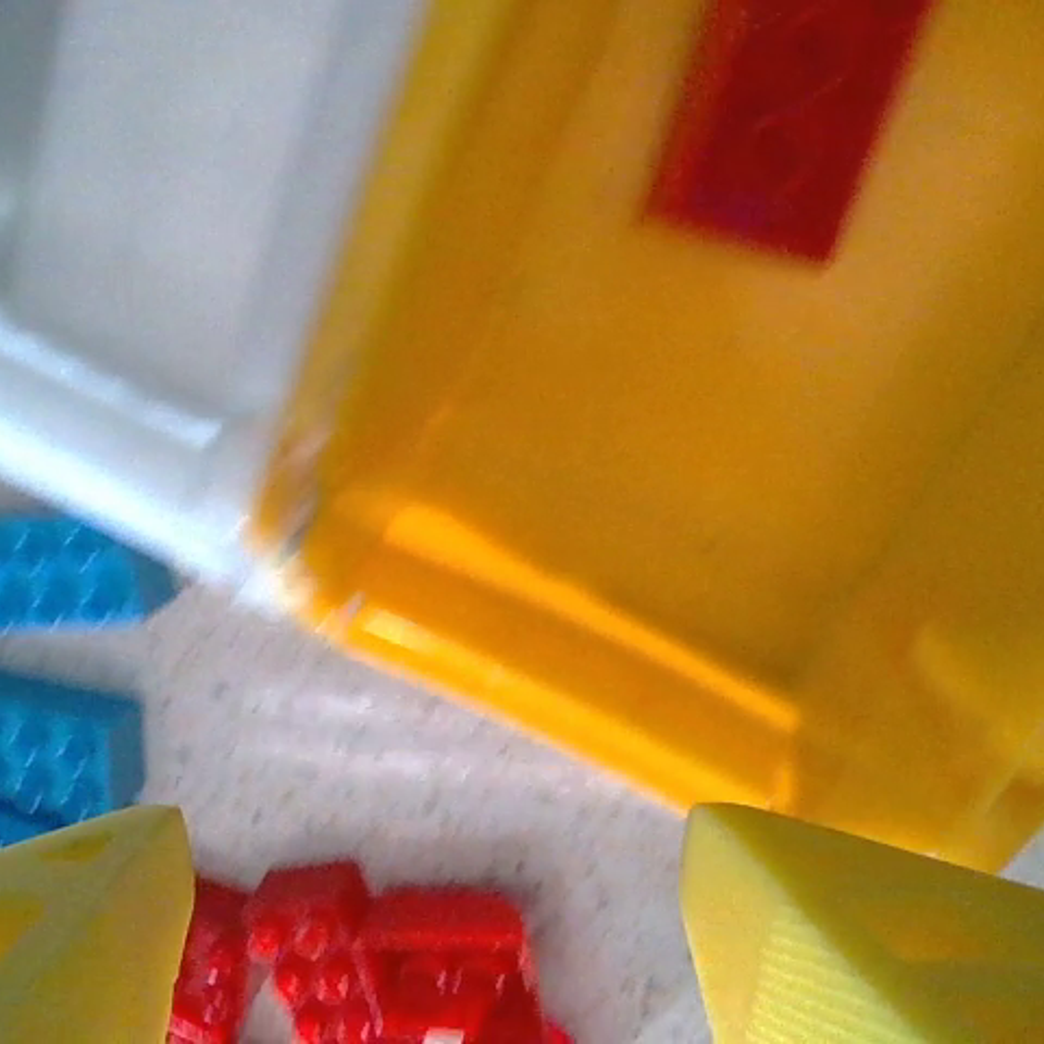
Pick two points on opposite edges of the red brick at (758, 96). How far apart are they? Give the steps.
True size ≈ 3.7 cm
Endpoints: (689, 72), (876, 138)
Apparent size = √((876 - 689)² + (138 - 72)²) = 198 px
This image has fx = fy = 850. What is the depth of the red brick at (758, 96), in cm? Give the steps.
Depth = focal length · true size / apparent size = 850 · 3.7 / 198 = 15.9 cm
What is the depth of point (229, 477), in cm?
13.3
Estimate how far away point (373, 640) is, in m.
0.17
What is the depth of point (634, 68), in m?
0.17
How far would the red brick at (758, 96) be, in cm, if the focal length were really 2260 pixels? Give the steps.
Depth = focal length · true size / apparent size = 2260 · 3.7 / 198 = 42.2 cm
